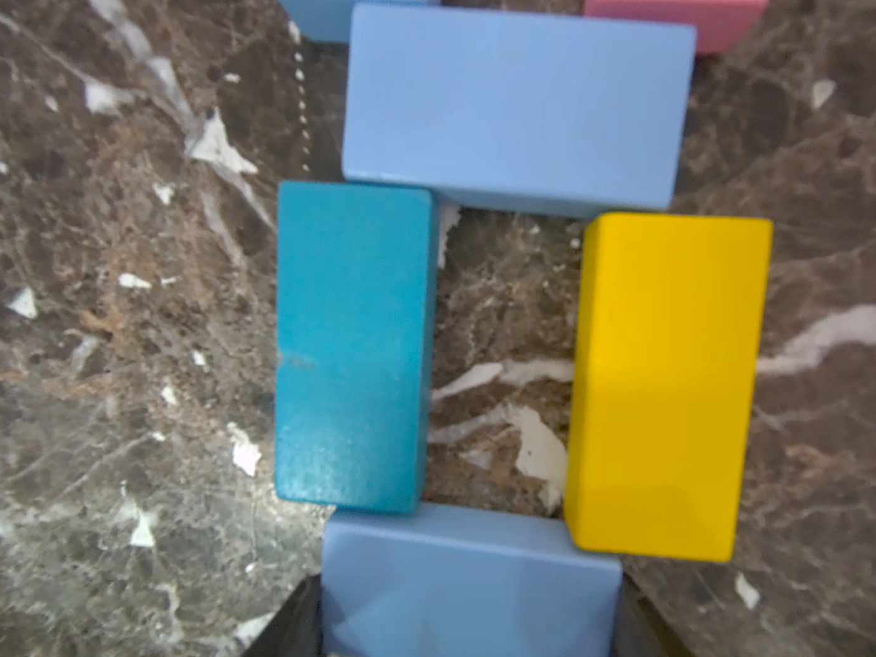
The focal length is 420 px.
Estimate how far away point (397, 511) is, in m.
0.086
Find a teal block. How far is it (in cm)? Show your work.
Location: (352, 345)
Edge pixels: (277, 346), (431, 348)
Size in the image = √((431 - 277)² + (348 - 346)²) = 154 px
Real size ≈ 3.1 cm
Distance = focal length · real size / size in the image = 420 · 3.1 / 154 = 8.5 cm
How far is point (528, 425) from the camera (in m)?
0.097
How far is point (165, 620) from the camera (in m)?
0.110
